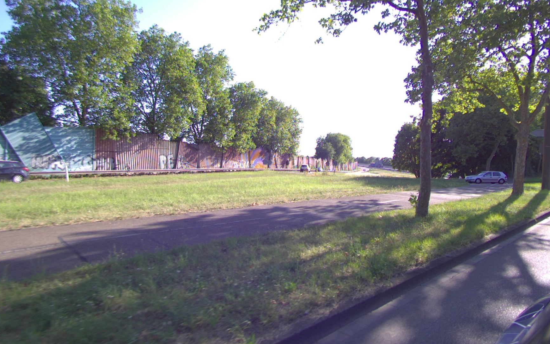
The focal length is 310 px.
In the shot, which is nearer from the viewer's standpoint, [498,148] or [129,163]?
[129,163]

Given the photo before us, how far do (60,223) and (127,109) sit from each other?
30643 millimetres

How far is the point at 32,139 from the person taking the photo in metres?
26.0

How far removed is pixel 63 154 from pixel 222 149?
26.3 metres

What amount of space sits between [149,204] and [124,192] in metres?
5.00

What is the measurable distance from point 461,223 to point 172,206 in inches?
320

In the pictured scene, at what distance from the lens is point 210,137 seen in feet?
178

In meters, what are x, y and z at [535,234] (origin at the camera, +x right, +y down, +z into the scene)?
(5.91, 1.35, 7.25)

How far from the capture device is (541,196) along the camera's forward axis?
45.1ft

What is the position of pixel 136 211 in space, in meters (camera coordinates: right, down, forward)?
(-3.99, 1.10, 8.96)

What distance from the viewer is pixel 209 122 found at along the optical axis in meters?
49.8

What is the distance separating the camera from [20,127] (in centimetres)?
2514

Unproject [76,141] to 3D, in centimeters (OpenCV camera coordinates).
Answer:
(-1902, -280, 2971)

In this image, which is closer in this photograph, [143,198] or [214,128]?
[143,198]

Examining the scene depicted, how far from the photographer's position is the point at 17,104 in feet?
82.4

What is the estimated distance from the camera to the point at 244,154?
61.9m

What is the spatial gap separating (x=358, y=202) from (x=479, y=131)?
132ft

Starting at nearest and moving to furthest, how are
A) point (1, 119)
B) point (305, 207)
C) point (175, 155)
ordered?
point (305, 207)
point (1, 119)
point (175, 155)

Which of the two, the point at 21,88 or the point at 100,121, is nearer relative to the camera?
the point at 21,88

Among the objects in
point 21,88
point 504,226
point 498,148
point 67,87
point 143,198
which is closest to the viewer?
point 504,226

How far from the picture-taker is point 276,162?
77626mm

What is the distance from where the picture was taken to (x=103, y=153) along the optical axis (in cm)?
3243

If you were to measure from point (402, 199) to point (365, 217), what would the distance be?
6.06m
